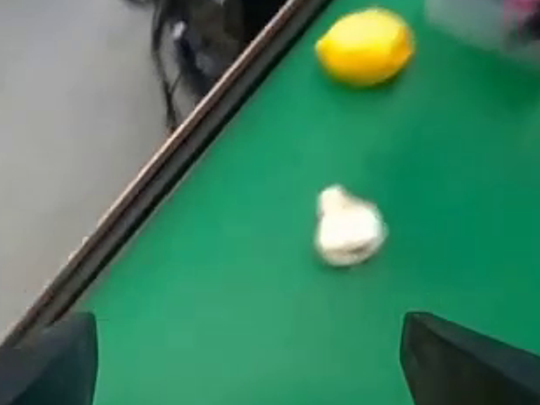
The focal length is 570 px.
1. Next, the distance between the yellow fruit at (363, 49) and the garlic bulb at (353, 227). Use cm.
~14.7 centimeters
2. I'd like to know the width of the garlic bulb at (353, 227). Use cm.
~4.5 centimeters
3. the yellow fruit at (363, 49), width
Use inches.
~2.5 inches
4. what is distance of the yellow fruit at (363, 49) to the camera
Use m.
~0.435 meters
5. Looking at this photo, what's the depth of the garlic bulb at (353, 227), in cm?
~38.9 centimeters
